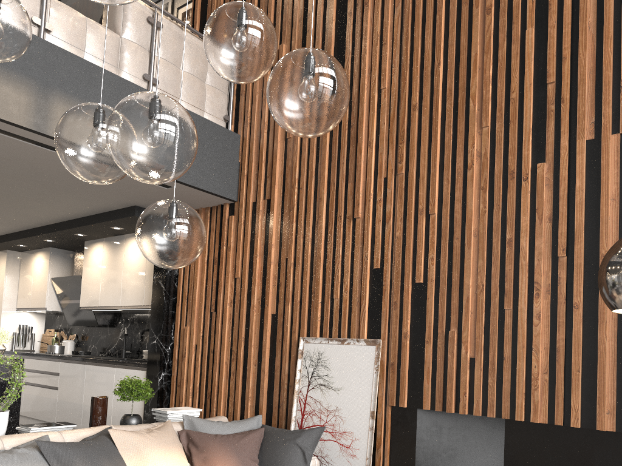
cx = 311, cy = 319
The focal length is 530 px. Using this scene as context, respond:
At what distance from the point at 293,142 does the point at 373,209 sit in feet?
3.37

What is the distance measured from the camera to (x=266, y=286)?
4.39 meters

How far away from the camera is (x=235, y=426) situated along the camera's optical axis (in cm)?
375

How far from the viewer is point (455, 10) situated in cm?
356

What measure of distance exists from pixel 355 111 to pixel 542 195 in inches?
62.9

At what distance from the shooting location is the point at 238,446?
3468mm

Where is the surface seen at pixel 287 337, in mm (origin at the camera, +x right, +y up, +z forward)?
(-186, -145, 4220)

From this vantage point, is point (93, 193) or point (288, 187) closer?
point (288, 187)

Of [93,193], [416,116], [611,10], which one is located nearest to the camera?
[611,10]

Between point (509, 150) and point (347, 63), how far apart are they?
1.56m

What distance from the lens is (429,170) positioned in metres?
3.60

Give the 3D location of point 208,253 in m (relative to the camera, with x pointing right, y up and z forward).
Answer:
(-0.95, 0.61, 4.93)

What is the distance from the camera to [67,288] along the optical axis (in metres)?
6.78

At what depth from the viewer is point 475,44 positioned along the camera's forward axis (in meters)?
3.43

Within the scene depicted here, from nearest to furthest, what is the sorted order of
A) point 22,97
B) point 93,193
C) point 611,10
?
point 611,10 < point 22,97 < point 93,193

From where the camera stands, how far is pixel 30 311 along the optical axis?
7.52m

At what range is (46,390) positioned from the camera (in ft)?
20.9

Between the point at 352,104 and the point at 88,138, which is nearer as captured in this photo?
the point at 88,138

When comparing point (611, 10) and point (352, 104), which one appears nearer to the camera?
point (611, 10)

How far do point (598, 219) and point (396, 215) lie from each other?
1266mm

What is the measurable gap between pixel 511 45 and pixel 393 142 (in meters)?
0.93

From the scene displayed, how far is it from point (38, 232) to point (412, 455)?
5105 mm

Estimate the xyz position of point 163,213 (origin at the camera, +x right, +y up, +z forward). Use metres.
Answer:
(-0.48, 0.35, 1.74)
